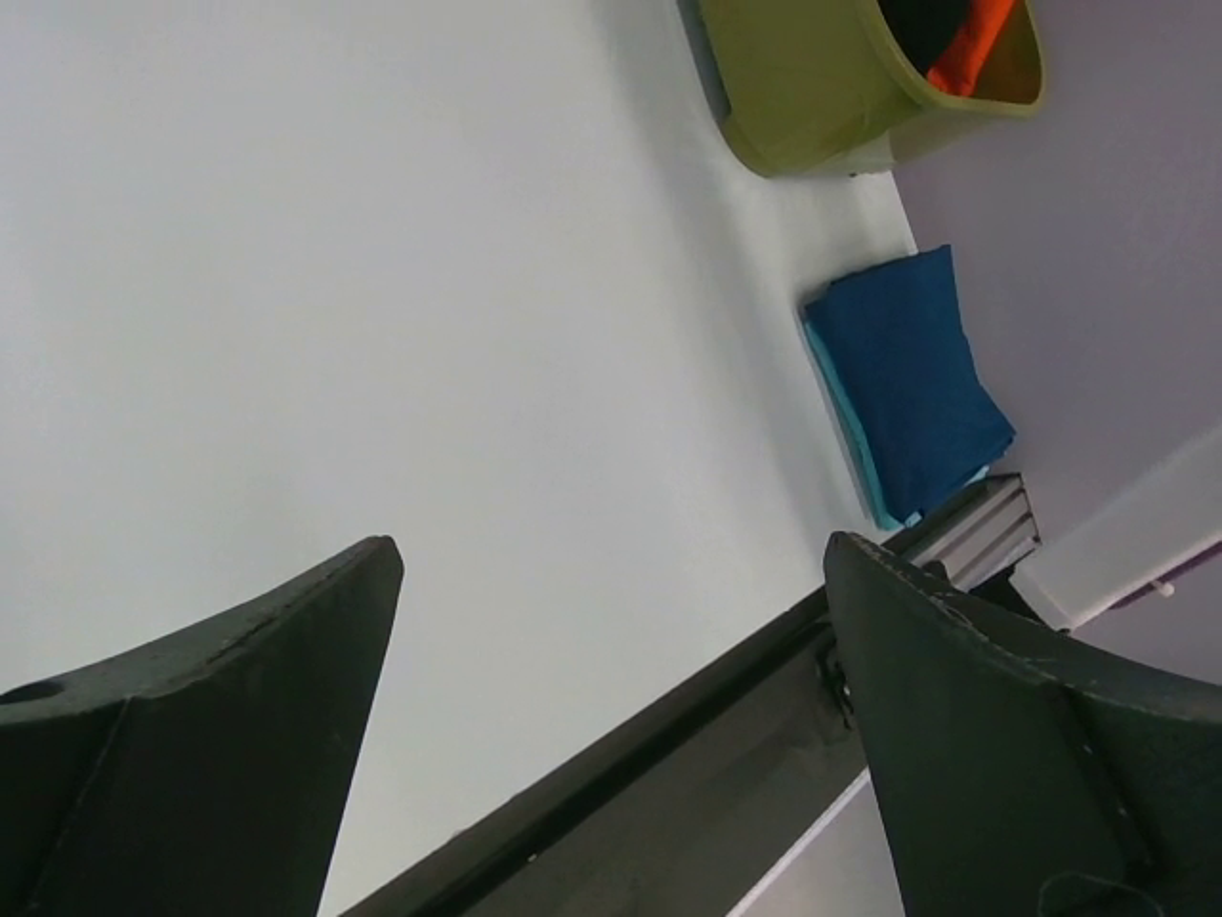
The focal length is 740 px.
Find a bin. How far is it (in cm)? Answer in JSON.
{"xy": [825, 90], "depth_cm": 54.9}
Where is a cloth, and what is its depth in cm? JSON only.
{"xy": [884, 323], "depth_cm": 66.2}
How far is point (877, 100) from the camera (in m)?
0.53
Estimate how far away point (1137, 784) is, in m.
0.06
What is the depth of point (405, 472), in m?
0.41
